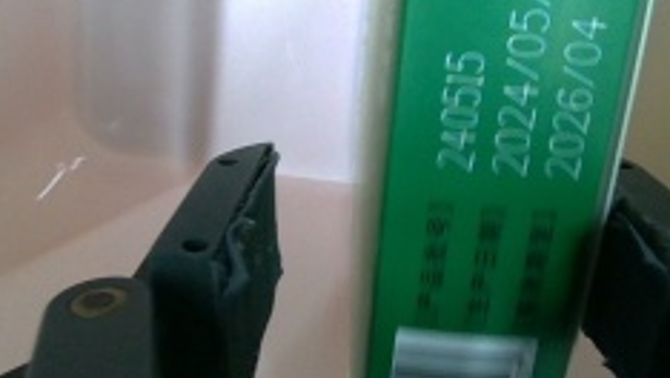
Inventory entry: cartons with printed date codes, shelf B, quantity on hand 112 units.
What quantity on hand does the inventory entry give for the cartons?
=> The entry gives a quantity of 112 units on hand.
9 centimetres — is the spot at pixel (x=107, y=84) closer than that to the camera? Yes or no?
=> No
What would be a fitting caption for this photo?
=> A printed package with date codes stands between the dark jaws of a gripper.
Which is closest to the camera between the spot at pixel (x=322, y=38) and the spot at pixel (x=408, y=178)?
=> Of the spot at pixel (x=322, y=38) and the spot at pixel (x=408, y=178), the shallower in depth is the spot at pixel (x=408, y=178).
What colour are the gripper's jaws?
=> Black or dark grey
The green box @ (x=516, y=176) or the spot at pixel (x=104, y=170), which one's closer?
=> Between the spot at pixel (x=104, y=170) and the green box @ (x=516, y=176), the one more in the foreground is the green box @ (x=516, y=176).
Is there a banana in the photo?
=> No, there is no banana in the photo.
